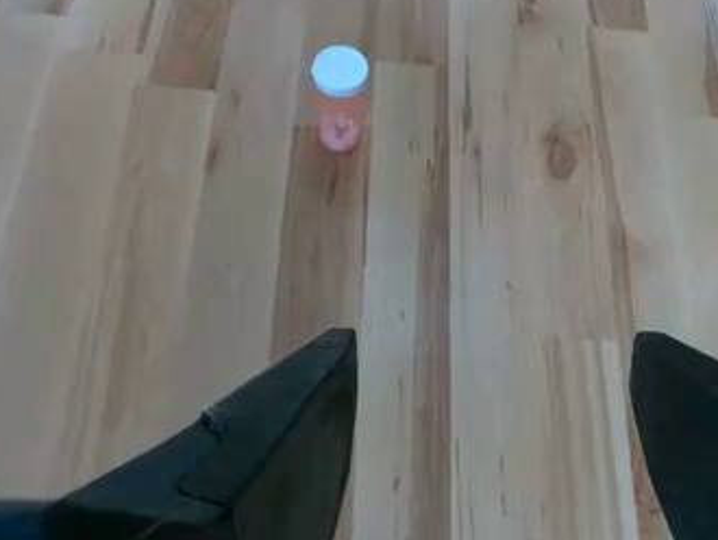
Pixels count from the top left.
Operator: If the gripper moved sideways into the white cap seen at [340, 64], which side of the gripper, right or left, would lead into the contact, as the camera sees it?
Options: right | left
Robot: left
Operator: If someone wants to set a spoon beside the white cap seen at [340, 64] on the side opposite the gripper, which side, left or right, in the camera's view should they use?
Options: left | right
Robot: left
